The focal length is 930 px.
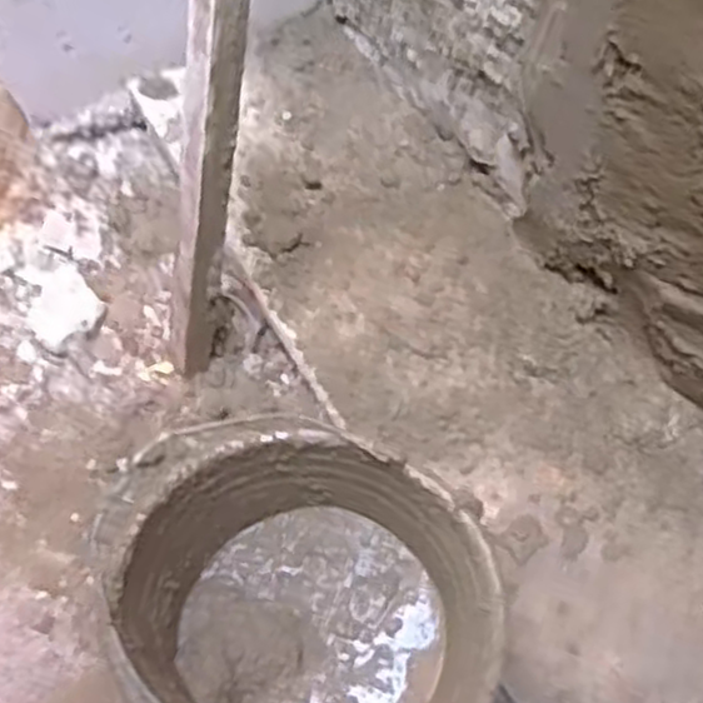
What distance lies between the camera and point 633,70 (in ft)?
2.409

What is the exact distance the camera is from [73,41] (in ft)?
3.623

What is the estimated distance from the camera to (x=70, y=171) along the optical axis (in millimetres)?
1172

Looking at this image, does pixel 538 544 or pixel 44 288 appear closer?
pixel 538 544

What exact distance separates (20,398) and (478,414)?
0.501 meters

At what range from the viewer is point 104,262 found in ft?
3.609

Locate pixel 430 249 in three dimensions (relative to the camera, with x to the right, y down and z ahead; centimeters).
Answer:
(9.0, -11.5, 104.9)

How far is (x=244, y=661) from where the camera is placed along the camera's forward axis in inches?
30.80

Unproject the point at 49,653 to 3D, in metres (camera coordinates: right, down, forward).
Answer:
(-0.287, 0.287, 0.886)

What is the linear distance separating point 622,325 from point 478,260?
7.18 inches

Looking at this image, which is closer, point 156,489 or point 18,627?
point 156,489

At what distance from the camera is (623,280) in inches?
34.90

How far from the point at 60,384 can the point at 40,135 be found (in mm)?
348

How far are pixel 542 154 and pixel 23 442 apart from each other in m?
0.621

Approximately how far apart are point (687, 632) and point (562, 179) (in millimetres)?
439

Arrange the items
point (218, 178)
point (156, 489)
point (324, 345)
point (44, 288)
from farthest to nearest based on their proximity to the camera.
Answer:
point (44, 288), point (324, 345), point (218, 178), point (156, 489)

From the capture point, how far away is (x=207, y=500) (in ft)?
2.546

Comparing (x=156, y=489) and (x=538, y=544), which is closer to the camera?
(x=156, y=489)

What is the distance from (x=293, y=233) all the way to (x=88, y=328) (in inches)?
10.00

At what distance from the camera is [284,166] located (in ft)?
3.627

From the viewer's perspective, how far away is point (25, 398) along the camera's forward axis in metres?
1.030

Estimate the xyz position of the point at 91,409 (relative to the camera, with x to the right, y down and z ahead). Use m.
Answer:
(-0.282, 0.063, 1.017)

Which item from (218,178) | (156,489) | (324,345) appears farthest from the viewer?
(324,345)
